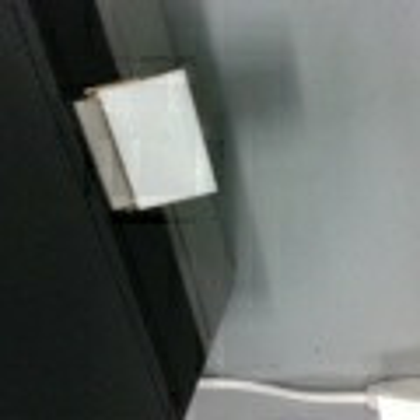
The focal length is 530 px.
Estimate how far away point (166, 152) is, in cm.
18.9
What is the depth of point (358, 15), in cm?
25.5
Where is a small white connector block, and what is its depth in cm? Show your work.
Position in the image: (145, 138)
Endpoints: (129, 82), (162, 204)
Size in pixels = √((162 - 129)² + (204 - 82)²) = 126 px
Physical size ≈ 4.4 cm
Distance = focal length · physical size / size in pixels = 530 · 4.4 / 126 = 18.5 cm
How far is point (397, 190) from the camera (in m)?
0.287
